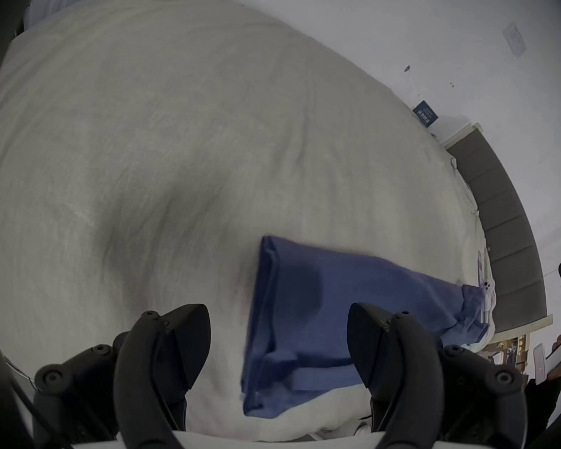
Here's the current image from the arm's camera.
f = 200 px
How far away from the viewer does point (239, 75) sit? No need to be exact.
~232 millimeters
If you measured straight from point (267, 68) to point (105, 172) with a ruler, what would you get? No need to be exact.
~293 millimeters
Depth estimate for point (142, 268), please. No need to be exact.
~113 millimeters
